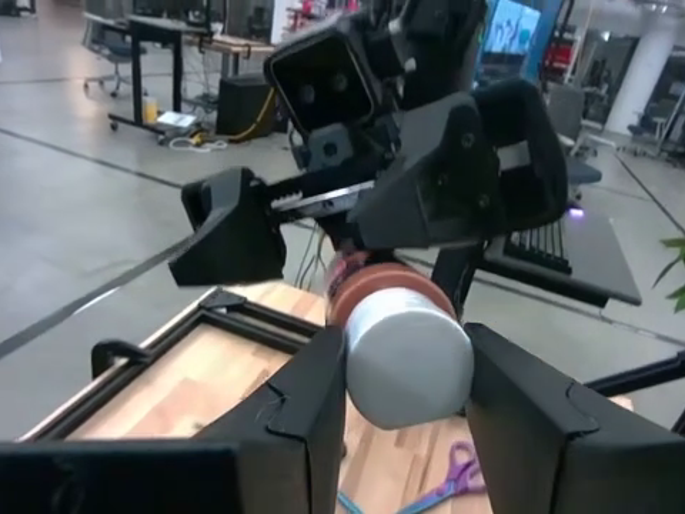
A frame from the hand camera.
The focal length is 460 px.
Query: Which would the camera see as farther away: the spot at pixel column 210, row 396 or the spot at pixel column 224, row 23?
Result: The spot at pixel column 224, row 23 is further.
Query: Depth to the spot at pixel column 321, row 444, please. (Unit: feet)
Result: Roughly 0.2 ft.
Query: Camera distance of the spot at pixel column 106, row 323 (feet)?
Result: I'd say 6.7 ft.
